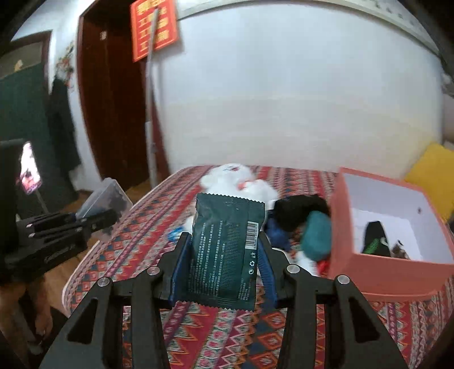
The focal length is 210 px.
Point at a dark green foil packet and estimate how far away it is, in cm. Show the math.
Position in the image: (227, 250)
Edge pixels: (219, 307), (231, 196)
Size in the image = √((231 - 219)² + (307 - 196)²) = 112 px
True size ≈ 5.5 cm
Distance = focal length · true size / size in the image = 210 · 5.5 / 112 = 10.3 cm
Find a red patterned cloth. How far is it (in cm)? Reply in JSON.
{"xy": [227, 335], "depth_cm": 24.0}
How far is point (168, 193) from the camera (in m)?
0.613
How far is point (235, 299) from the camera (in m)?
0.090
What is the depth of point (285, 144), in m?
0.852
